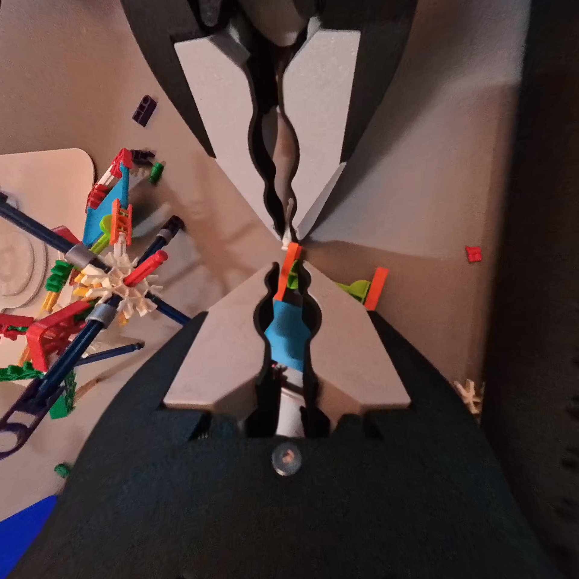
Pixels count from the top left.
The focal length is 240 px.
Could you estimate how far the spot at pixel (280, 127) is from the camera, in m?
Roughly 0.175 m.

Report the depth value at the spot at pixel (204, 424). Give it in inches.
Roughly 2.4 in from the viewpoint.

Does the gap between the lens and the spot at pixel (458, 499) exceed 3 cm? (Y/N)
Y

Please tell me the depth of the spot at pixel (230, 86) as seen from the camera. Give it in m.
Approximately 0.091 m.

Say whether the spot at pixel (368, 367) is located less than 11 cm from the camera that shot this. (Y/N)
Y

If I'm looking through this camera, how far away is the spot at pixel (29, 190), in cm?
The depth is 24.2 cm.

